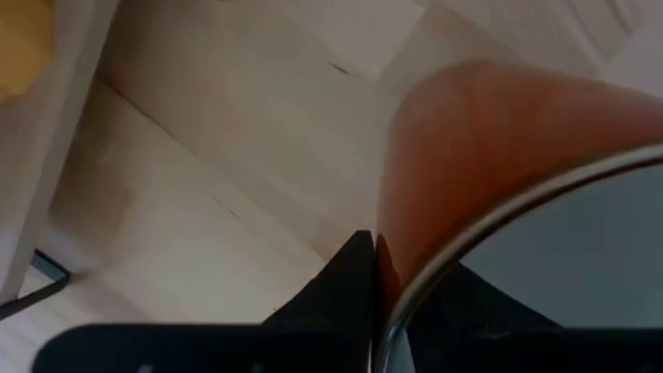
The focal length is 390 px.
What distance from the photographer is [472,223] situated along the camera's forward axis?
0.209ft

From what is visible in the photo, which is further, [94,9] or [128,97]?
[128,97]

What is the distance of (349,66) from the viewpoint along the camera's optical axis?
0.645ft

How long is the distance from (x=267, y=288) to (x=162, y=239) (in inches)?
2.92

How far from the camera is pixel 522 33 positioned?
0.560 feet

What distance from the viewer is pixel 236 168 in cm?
22.5

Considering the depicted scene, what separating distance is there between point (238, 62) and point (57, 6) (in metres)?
0.083

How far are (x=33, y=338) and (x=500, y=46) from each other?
1.194 feet

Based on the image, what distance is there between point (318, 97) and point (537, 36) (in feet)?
0.352

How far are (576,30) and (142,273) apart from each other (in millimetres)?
277

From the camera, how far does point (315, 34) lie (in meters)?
0.199

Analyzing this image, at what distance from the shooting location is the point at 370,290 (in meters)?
0.073

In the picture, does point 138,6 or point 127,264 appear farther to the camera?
point 127,264

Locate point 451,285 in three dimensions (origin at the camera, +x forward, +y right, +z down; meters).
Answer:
(0.071, 0.022, 0.018)

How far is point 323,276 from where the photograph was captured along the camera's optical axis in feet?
0.250

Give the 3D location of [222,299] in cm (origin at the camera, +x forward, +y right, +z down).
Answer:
(24.4, -6.6, 6.9)

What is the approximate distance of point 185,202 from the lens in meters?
0.239

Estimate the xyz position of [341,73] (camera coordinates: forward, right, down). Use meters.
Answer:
(0.198, 0.005, -0.057)

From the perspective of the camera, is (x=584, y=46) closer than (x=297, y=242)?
Yes

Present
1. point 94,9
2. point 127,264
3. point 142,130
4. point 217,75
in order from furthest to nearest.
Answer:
point 127,264, point 142,130, point 217,75, point 94,9

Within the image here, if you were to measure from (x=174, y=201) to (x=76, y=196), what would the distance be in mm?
74

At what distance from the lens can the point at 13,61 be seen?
180 millimetres

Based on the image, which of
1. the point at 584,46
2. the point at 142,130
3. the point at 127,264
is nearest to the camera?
the point at 584,46
